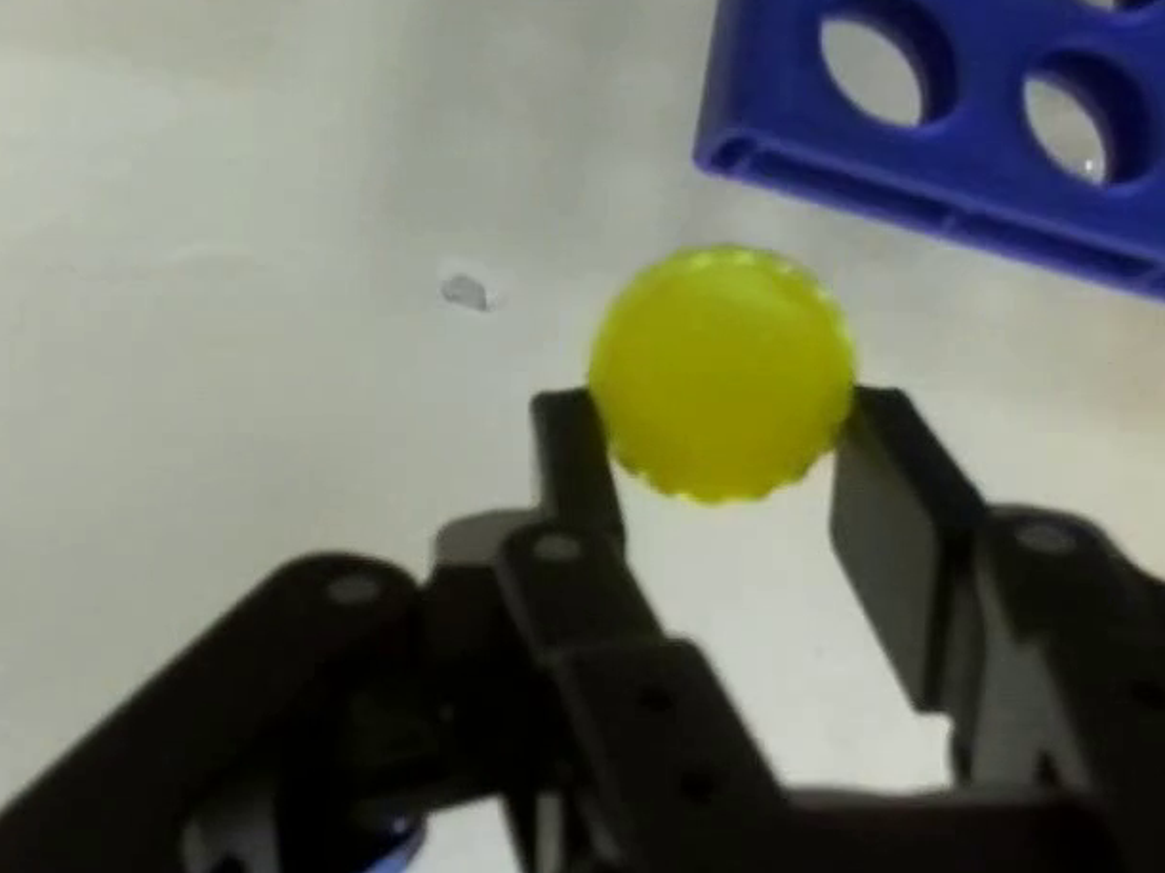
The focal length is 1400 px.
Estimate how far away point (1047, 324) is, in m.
0.409
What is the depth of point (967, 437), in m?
0.392
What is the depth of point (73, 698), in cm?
30.9
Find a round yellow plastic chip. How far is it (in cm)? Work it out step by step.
Location: (725, 359)
Endpoints: (680, 254), (766, 493)
Size in pixels = sqrt((766 - 680)^2 + (493 - 254)^2) = 254 px
True size: about 2.9 cm
Depth = focal length * true size / size in pixels = 1400 * 2.9 / 254 = 16.0 cm
